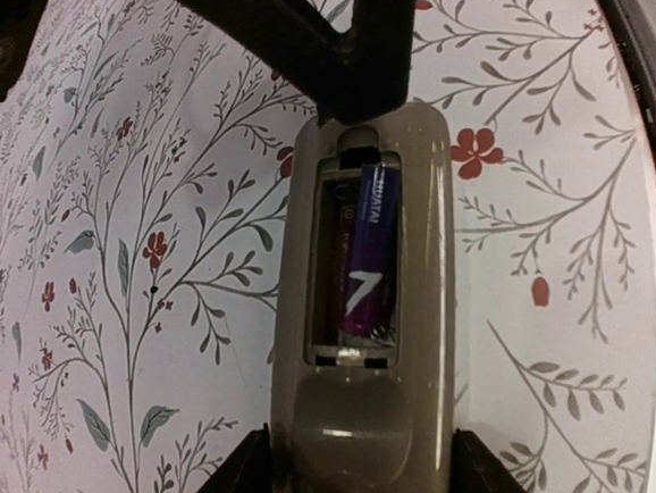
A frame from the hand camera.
(1) Looking at the image, how far left or right of the fingertips is the grey-brown remote control near x=352, y=428? Roughly is fine.
Solution: 2 millimetres left
